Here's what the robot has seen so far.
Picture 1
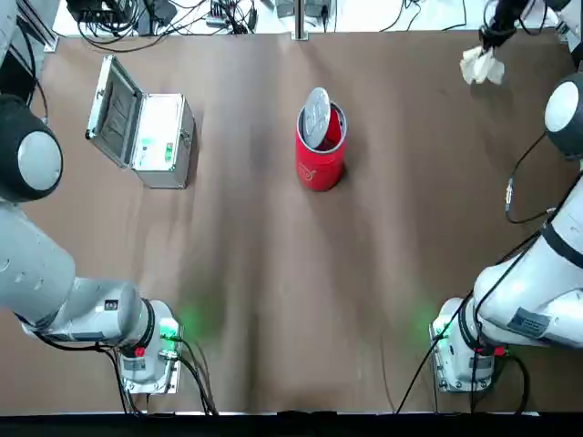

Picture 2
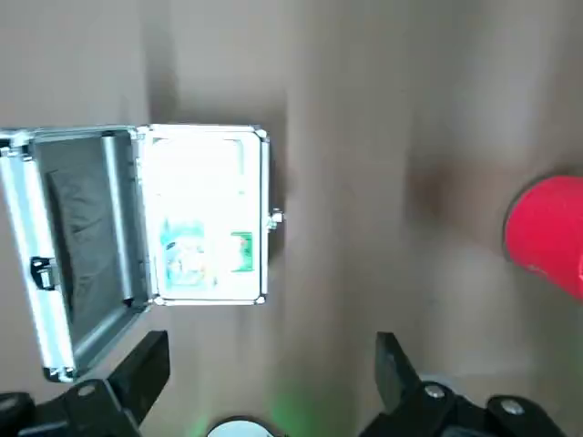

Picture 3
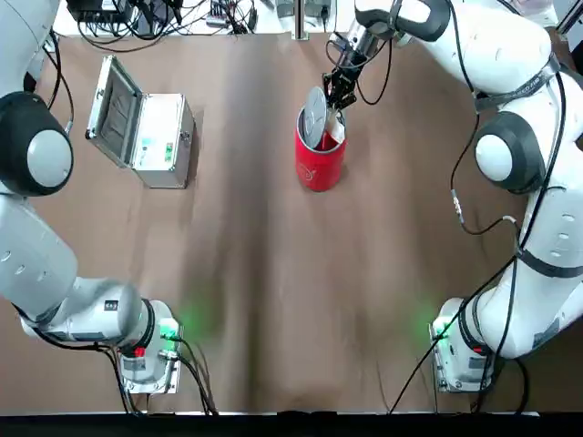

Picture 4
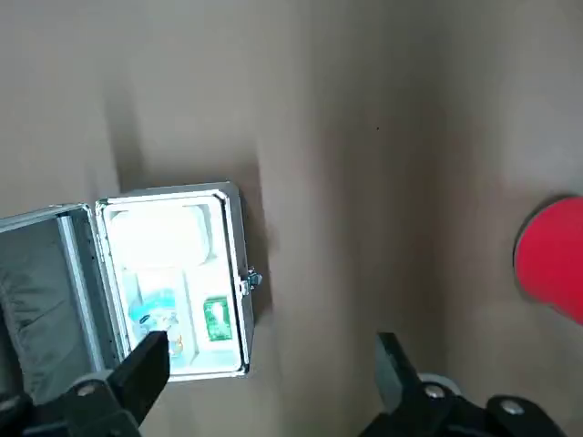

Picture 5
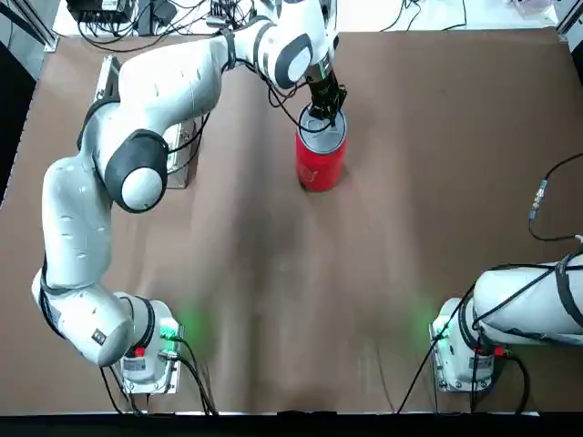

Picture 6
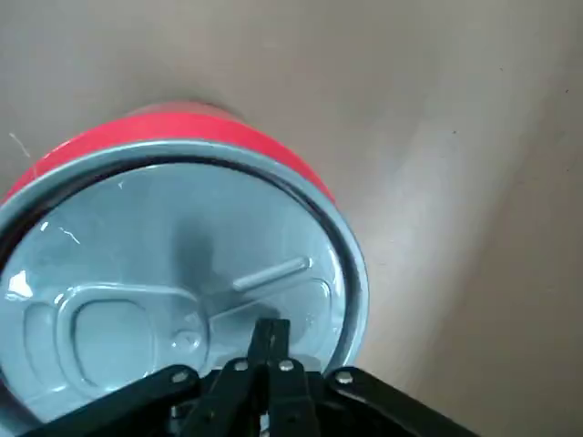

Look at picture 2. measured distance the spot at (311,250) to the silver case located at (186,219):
0.233 m.
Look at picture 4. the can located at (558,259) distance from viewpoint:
0.492 m.
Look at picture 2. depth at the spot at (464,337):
0.715 m.
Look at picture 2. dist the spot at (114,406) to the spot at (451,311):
0.716 m.
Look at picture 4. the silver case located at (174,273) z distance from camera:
0.472 m.
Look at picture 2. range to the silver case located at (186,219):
0.504 m.
